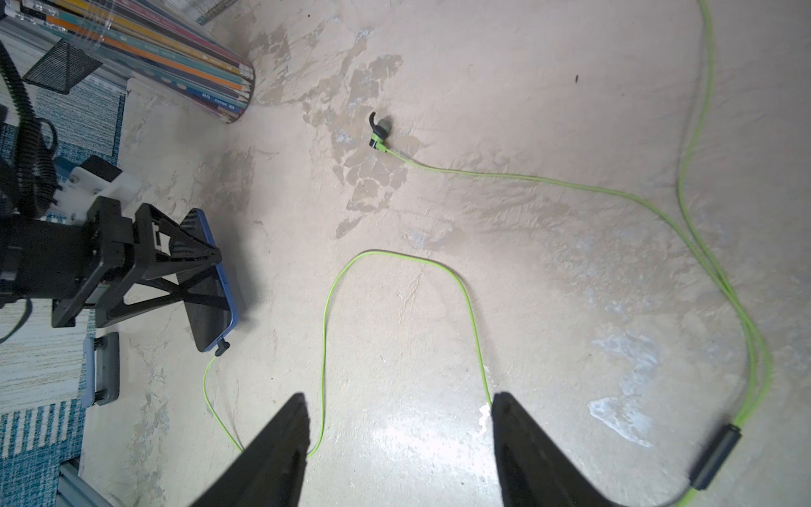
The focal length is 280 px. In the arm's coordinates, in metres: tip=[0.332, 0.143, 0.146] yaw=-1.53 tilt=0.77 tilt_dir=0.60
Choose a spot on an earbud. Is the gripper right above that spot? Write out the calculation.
Earbud: at (381, 129)
Spot straight below the gripper: (485, 354)
Offset right in the image ≈ -0.083 m
Offset up in the image ≈ 0.183 m
Image right, in the arm's axes = (cos(yaw), sin(yaw)) = (cos(-1.53), sin(-1.53)) = (0.041, -0.999)
Image up, in the arm's axes = (-sin(yaw), cos(yaw)) = (0.999, 0.041)
Move = offset right × image right + offset up × image up = -0.083 × (0.041, -0.999) + 0.183 × (0.999, 0.041) = (0.179, 0.090) m
New position = tip + move = (0.332, 0.143) + (0.179, 0.090) = (0.511, 0.233) m
Distance to move = √(0.179² + 0.090²) = 0.200 m
Lined up (within 0.02 m)? 0.200 ≥ 0.02, so no
